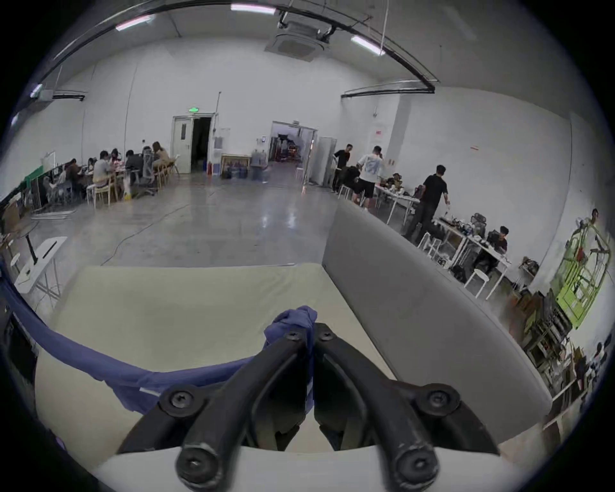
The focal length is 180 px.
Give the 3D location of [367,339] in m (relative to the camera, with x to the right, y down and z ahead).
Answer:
(0.309, 0.477, 0.823)

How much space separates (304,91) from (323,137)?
1958mm

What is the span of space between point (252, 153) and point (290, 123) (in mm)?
1803

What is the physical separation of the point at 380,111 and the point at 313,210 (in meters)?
6.005

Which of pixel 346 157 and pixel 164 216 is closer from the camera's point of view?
pixel 164 216

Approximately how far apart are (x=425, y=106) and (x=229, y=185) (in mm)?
7654

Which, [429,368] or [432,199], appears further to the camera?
[432,199]

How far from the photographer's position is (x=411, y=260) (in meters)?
0.615

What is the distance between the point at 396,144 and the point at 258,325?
7.879 m

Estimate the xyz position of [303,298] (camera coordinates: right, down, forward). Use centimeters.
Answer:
(-2.2, 30.0, 100.8)

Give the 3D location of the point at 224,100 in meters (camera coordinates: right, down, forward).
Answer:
(-2.729, -4.802, 4.299)

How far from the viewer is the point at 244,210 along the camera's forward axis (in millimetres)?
3251

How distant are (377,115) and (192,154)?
7.578 metres

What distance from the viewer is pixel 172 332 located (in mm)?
613

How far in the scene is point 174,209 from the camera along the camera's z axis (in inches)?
108.83

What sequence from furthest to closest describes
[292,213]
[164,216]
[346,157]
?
[346,157] > [292,213] > [164,216]

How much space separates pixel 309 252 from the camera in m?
2.429

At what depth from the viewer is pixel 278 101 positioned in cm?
495.5

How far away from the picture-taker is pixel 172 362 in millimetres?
504

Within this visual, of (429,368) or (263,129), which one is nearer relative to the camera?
(429,368)

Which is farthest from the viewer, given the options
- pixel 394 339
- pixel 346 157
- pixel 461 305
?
pixel 346 157

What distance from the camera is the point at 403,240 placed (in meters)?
0.681

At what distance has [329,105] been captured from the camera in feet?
18.307
